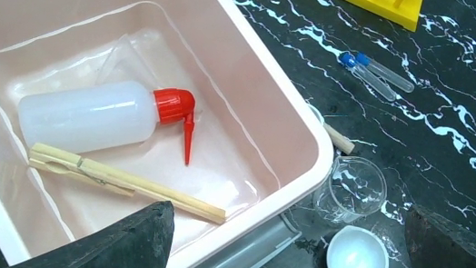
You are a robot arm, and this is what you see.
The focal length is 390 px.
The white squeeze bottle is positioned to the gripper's left.
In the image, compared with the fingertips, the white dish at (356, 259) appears lower.
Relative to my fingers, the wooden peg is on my left.
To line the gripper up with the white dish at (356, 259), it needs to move 2.6 inches right.
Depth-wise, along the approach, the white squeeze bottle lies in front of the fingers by 6.9 inches.
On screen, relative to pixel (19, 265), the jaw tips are higher.
